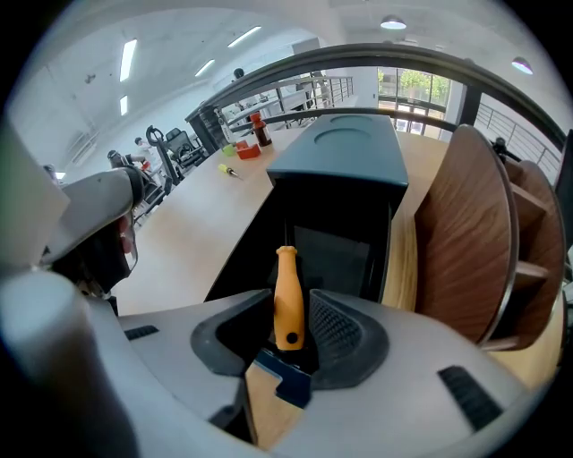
The estimated depth of the orange-handled screwdriver at (287, 309) from the camera is 0.096 m.
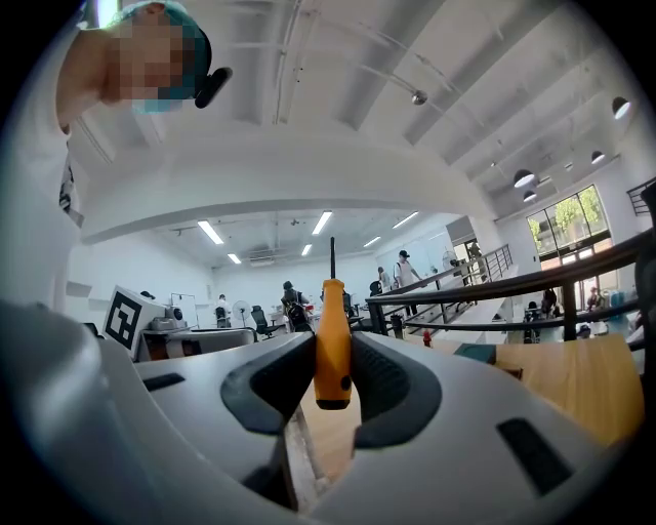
The estimated depth of pixel (249, 294) from the camera is 5.156 m.
